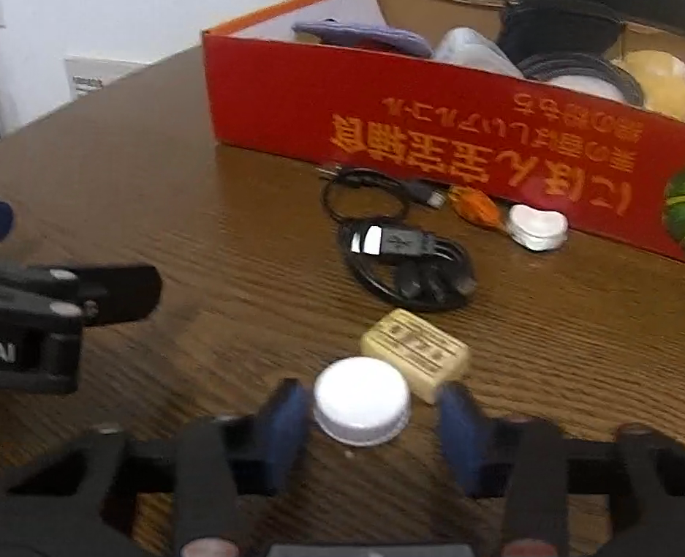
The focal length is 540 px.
Operator: depth from camera for the point at (260, 371)
Robot: 19.0 cm, roughly.
Operator: From where this photo was taken, how far away is the point at (313, 523)?
Robot: 14.5 cm, roughly.
Operator: Quick check: how far is the point at (663, 191) from the point at (605, 66)?
Robot: Straight line: 11.4 cm.
Operator: what depth is the point at (471, 74) at
Robot: The camera is 22.7 cm from the point at (471, 74).
Operator: Is the point at (96, 61) at less than 60 cm from the camera? (yes/no)
Robot: no
